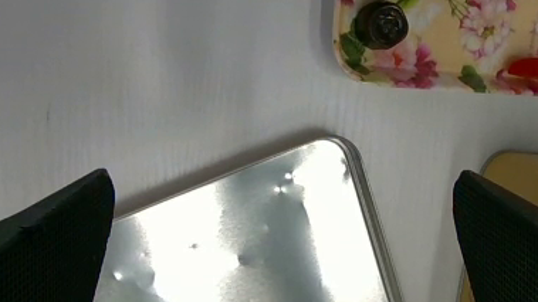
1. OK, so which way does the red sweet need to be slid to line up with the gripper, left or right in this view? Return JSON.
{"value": "left"}
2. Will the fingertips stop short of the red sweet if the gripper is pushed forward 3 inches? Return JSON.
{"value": true}
